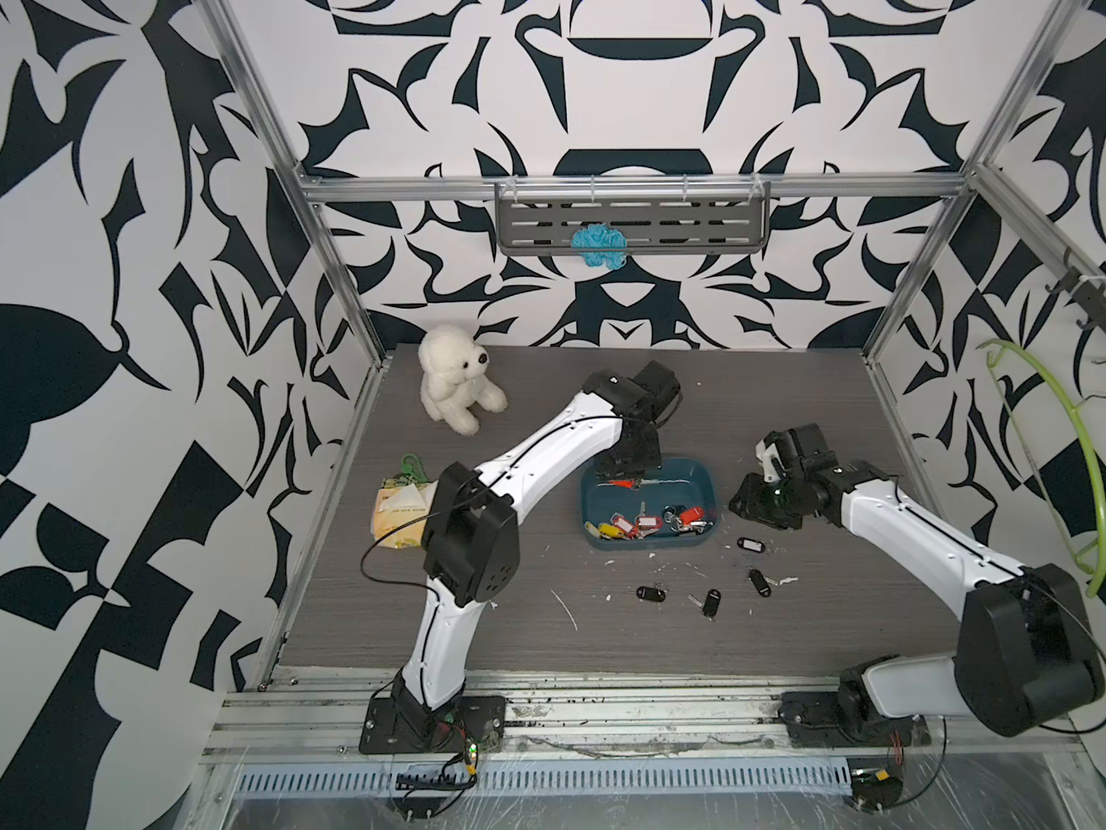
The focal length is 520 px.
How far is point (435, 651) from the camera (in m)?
0.59
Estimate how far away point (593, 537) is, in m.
0.92
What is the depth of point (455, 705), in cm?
67.7
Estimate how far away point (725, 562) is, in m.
0.91
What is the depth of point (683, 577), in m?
0.90
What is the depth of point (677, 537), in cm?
93.0
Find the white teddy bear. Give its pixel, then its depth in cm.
(455, 382), 97.9 cm
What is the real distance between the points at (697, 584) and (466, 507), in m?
0.48
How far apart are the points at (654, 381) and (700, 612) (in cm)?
40.8
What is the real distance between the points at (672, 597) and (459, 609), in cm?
43.1
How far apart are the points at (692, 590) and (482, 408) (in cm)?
54.9
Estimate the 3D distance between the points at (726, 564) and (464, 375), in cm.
58.4
